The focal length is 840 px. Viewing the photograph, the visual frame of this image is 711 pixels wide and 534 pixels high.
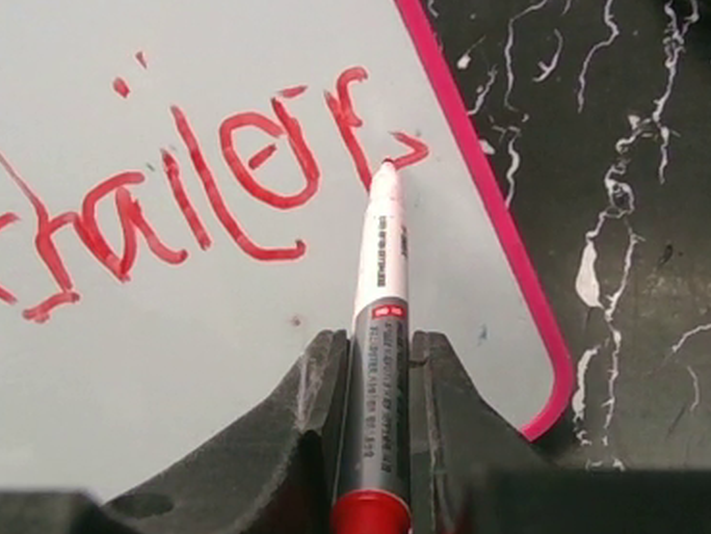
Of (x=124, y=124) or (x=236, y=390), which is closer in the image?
(x=124, y=124)

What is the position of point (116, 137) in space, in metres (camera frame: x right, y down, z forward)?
(-0.064, -0.035, 0.230)

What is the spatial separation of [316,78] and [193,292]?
0.072 metres

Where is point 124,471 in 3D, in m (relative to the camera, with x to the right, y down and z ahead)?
(-0.073, 0.065, 0.273)

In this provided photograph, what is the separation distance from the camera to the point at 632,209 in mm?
312

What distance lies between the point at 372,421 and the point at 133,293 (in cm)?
14.5

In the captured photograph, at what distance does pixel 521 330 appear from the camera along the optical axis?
0.822 feet

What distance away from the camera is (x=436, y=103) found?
223mm

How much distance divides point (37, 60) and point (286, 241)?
0.263 ft

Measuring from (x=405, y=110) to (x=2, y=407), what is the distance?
15.4cm

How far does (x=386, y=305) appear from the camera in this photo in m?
0.149

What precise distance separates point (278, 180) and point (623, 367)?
142 mm

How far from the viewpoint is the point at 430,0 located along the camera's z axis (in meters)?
0.394

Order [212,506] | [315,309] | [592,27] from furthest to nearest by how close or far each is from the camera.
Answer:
[592,27], [315,309], [212,506]

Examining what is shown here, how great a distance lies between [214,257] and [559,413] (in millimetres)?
117

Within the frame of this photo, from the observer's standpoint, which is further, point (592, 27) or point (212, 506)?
point (592, 27)

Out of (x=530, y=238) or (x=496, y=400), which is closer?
(x=496, y=400)

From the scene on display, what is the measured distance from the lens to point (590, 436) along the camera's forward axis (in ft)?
0.930

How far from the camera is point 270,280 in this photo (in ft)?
0.802

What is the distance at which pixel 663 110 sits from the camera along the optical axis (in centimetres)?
32.5

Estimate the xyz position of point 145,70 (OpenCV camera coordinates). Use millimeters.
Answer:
(-54, -51, 222)

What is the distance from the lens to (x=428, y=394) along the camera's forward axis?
10.8 centimetres

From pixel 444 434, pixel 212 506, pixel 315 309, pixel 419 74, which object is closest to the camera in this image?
pixel 212 506
